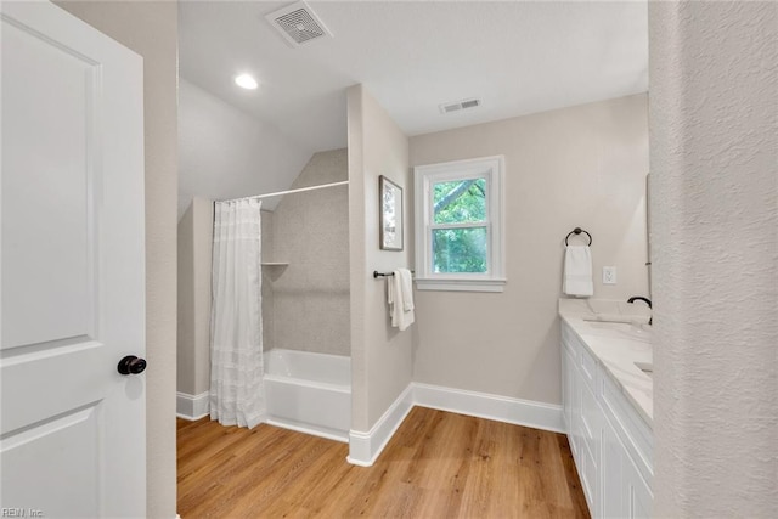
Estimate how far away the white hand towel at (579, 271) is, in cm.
226.0
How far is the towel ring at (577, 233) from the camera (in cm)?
228.7
